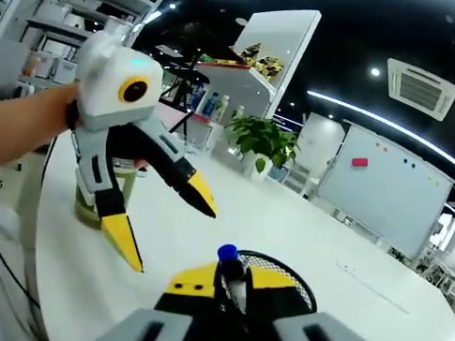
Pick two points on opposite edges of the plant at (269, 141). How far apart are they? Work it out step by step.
Physical size ≈ 37.3 cm
Edge pixels: (229, 125), (295, 151)
Size in the image = √((295 - 229)² + (151 - 125)²) = 71 px
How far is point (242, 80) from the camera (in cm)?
116.7
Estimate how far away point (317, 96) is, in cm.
449.3
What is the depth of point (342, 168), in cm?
123.4
